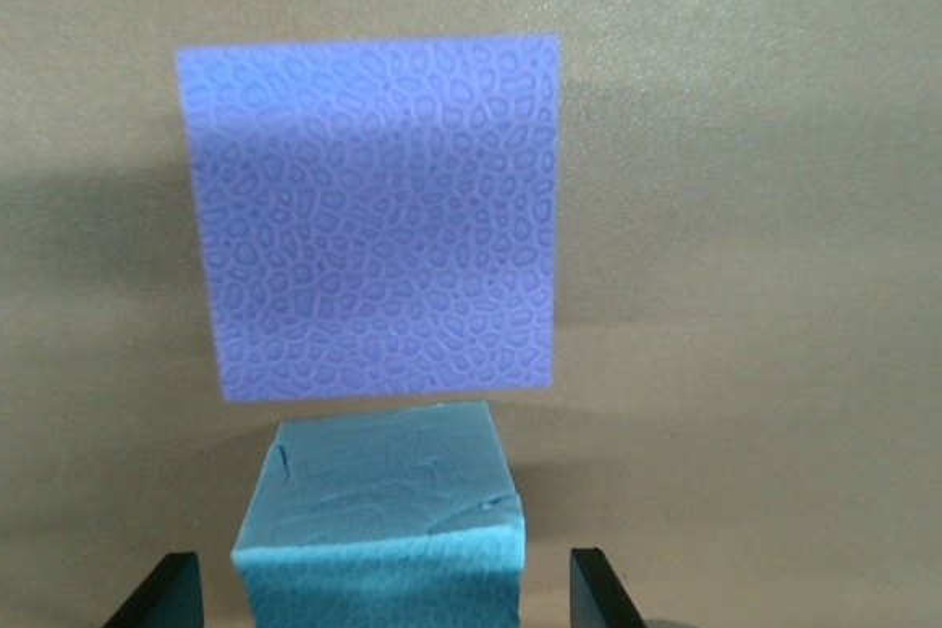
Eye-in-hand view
Input: What's the left-right, up-down, front-back correction to get the jaws on the purple block seen at [376, 177] in inches?
Output: 0.1 left, 4.0 up, 0.4 forward
Input: At what distance from the camera does the blue block seen at [379, 554] appear in inches? Just the number.
Output: 4.8
